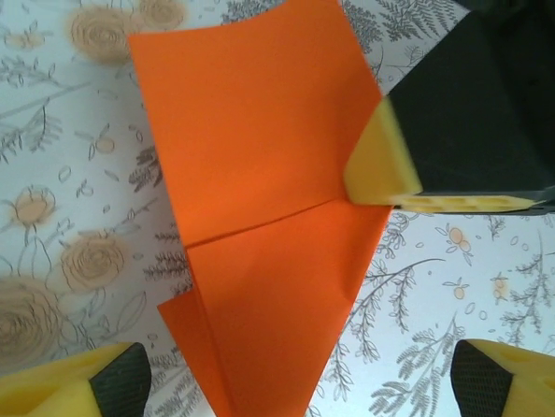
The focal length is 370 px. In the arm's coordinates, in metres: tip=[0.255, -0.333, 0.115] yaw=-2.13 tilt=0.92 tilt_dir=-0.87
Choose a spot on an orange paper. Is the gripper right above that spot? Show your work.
Orange paper: at (262, 103)
Spot straight below the gripper: (253, 365)
Gap right in the image ≈ -0.002 m
Gap up in the image ≈ 0.111 m
Image right, in the arm's axes = (cos(yaw), sin(yaw)) = (cos(-2.13), sin(-2.13)) = (-0.531, -0.848)
Image up, in the arm's axes = (-sin(yaw), cos(yaw)) = (0.848, -0.531)
Move = gap right × image right + gap up × image up = -0.002 × (-0.531, -0.848) + 0.111 × (0.848, -0.531) = (0.095, -0.057) m
Goal = tip + move = (0.255, -0.333) + (0.095, -0.057) = (0.350, -0.390) m
Distance to move = √(0.095² + (-0.057)²) = 0.111 m
Lined up (within 0.02 m)? 0.111 ≥ 0.02, so no
